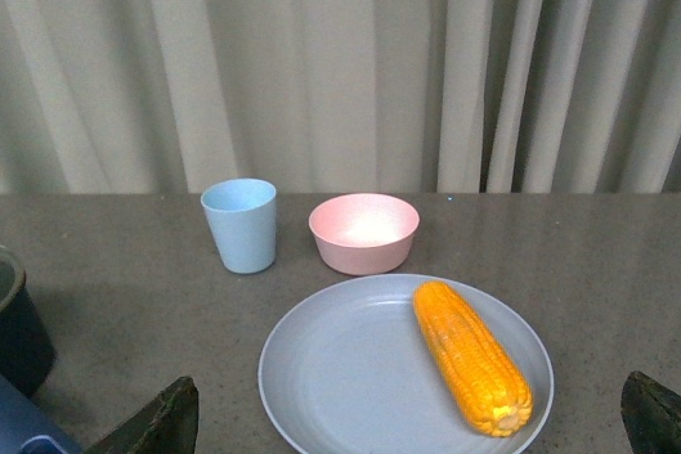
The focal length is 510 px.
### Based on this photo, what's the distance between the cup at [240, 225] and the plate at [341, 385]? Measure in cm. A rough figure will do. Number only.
20

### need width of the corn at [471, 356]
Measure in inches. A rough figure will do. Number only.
2

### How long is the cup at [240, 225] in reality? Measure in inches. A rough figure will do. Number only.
4

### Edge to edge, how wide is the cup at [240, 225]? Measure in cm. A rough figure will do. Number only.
7

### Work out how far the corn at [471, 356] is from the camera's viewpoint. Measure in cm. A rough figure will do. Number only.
37

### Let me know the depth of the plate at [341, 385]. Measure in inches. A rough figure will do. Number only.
16

